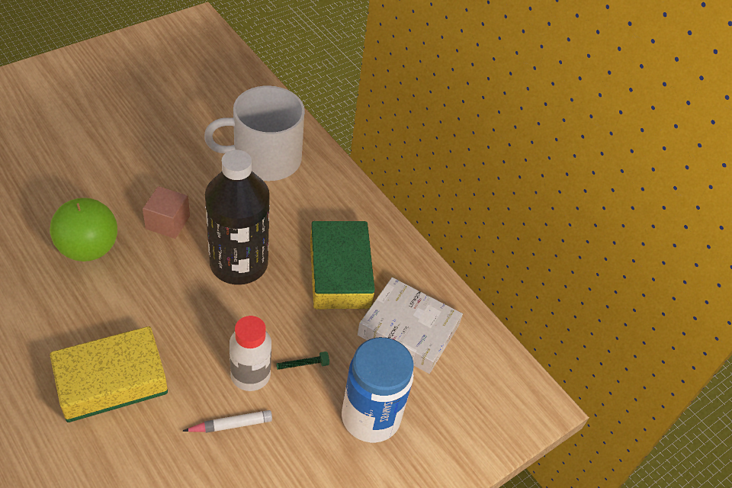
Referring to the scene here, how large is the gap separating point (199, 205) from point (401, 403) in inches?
15.09

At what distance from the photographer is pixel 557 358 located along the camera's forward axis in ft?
4.903

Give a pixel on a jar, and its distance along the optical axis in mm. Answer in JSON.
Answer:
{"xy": [377, 389], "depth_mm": 773}

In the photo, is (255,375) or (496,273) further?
(496,273)

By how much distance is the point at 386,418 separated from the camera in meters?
0.813

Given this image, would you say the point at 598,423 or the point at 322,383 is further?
the point at 598,423

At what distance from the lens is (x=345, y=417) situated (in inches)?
33.35

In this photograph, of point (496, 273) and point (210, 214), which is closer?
point (210, 214)

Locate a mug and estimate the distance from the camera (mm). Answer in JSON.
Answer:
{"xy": [269, 117], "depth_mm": 1096}

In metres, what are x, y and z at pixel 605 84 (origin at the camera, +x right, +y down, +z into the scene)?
(0.322, -0.215, 1.135)

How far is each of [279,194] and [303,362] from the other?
24.9 centimetres

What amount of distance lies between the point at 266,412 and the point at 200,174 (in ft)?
1.148

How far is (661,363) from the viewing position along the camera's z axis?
1272 millimetres

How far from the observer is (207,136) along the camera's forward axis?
1.035 meters

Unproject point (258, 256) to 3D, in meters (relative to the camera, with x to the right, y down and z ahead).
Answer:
(-0.120, 0.014, 0.938)

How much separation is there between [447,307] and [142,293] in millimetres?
341

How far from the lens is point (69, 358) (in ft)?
2.768

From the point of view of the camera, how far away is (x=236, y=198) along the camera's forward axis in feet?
2.840

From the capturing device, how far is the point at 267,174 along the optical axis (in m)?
1.059
